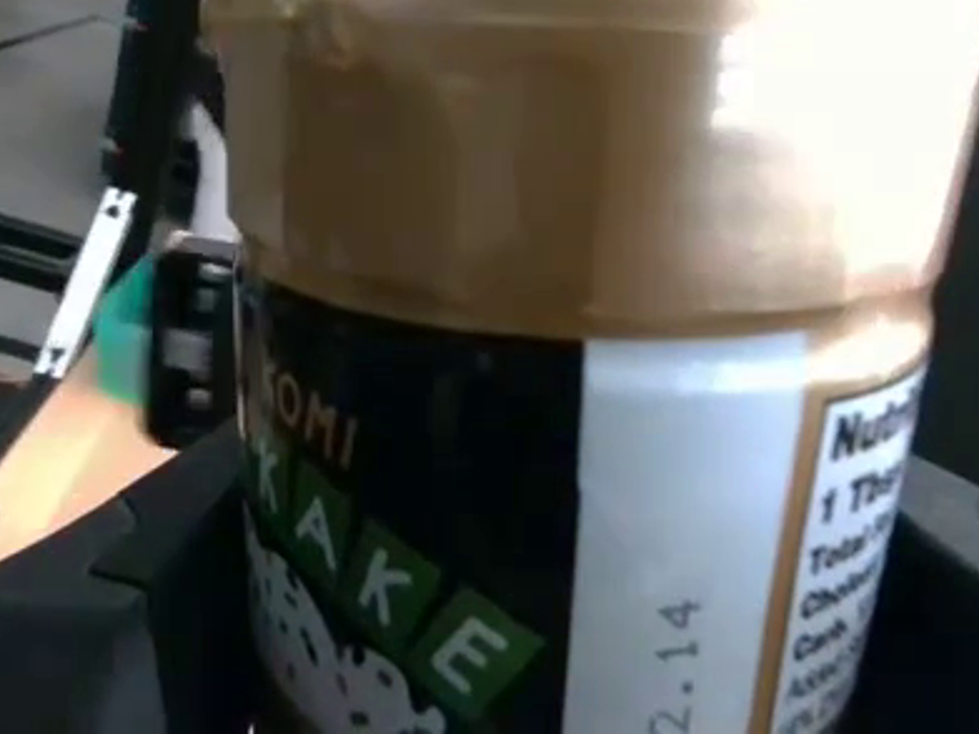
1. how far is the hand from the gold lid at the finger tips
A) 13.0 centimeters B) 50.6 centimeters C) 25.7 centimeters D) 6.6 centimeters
D
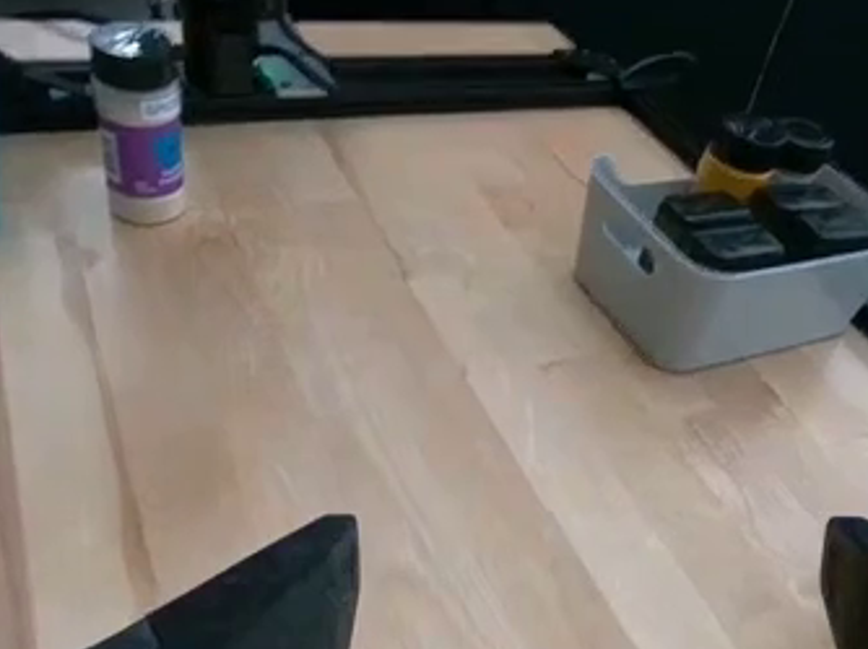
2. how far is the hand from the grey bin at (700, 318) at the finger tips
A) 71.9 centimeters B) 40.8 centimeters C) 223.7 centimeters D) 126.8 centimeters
B
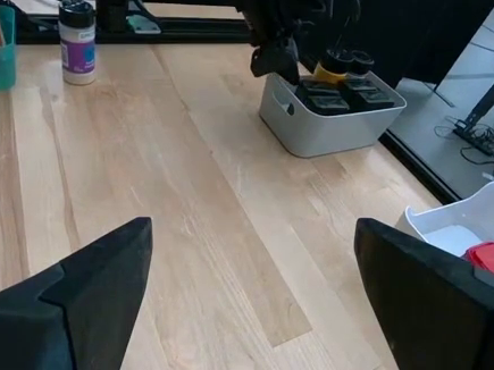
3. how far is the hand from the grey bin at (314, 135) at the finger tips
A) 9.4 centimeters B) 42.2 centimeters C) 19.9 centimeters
B
